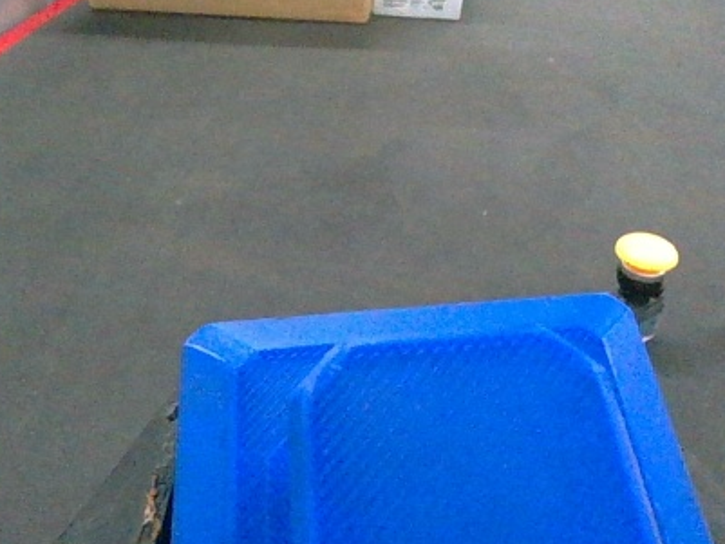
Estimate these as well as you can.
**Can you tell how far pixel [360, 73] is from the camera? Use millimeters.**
965 mm.

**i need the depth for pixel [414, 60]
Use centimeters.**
100.8 cm.

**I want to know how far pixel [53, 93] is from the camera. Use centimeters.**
89.6 cm.

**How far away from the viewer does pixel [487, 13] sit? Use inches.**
47.1 in.

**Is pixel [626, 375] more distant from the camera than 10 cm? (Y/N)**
N.

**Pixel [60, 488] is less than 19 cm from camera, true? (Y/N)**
N.

